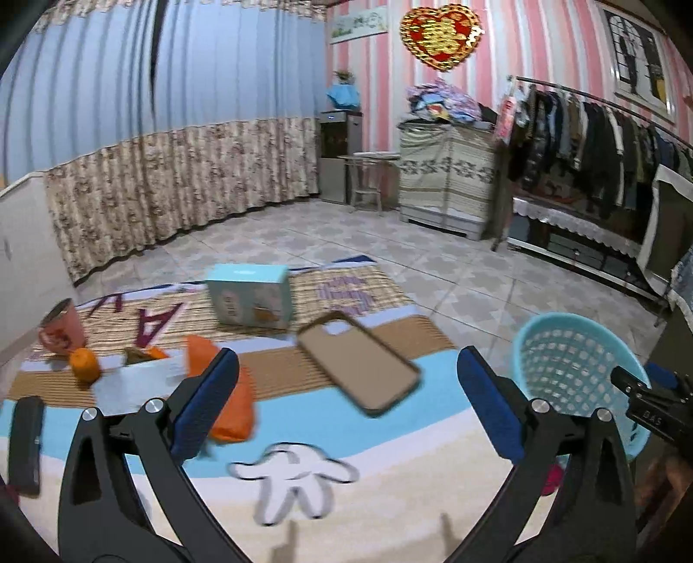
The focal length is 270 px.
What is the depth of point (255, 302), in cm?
31.4
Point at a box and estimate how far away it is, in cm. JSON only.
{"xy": [249, 299], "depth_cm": 31.3}
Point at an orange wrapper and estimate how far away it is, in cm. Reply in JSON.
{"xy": [236, 416], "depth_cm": 20.3}
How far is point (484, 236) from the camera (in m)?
1.986
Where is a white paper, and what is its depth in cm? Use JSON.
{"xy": [134, 379], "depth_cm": 19.1}
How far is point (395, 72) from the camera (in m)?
2.091
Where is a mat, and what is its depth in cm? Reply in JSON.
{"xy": [390, 490], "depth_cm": 15.3}
